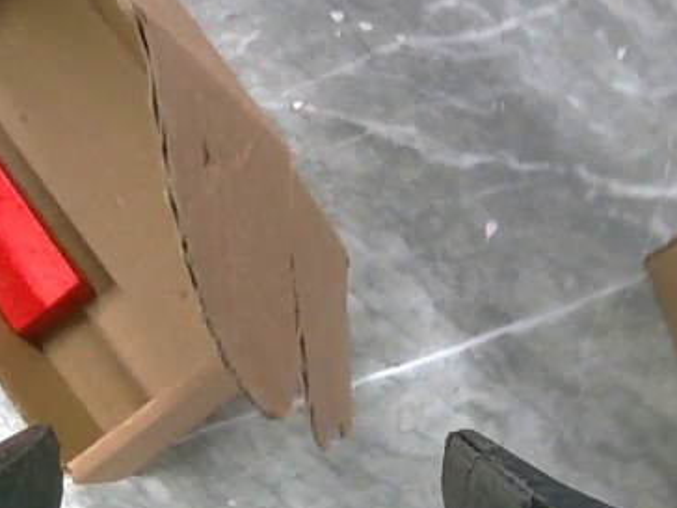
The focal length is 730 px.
In photo terms, if a rope tied to the red block at (36,287) is pulled leftwards, does the red block at (36,287) move away from the centre or toward the centre?
=> away from the centre
Would a sideways shift to the camera's right take the gripper away from or toward the red block at (36,287)?
=> away from
